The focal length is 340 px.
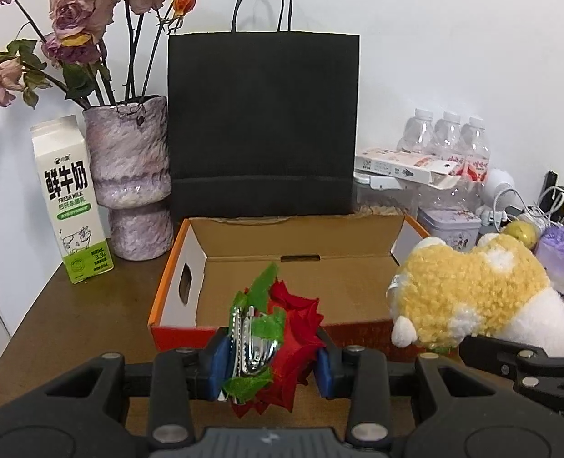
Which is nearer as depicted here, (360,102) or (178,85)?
(178,85)

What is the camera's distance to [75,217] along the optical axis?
0.405 m

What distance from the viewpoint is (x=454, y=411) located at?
60mm

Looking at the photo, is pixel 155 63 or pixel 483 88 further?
pixel 483 88

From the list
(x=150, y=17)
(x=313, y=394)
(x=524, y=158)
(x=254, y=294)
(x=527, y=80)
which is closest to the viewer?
(x=254, y=294)

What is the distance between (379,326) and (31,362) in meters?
0.377

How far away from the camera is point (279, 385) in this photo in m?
0.115

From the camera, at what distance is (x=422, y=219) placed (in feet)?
1.755

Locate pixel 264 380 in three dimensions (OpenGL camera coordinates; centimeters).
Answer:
(-0.6, -5.5, -11.4)

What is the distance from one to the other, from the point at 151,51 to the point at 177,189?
239 mm

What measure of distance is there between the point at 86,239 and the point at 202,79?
272mm

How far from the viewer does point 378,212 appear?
1.668 ft

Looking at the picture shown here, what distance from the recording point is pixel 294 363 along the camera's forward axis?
0.383ft

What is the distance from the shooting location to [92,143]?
402 mm

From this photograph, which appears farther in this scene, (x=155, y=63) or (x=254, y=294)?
(x=155, y=63)

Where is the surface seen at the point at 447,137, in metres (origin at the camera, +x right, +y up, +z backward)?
(0.303, 0.171, -0.554)

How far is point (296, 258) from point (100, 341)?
299 millimetres

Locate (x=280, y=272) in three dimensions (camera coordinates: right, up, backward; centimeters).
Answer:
(-0.2, -6.0, -47.2)

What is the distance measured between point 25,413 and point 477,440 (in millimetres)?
94

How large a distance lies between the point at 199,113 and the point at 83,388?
0.401 metres

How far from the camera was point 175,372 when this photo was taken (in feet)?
0.269

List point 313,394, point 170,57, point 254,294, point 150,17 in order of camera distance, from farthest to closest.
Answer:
1. point 150,17
2. point 170,57
3. point 313,394
4. point 254,294

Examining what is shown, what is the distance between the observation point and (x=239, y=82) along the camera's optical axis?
1.342 feet
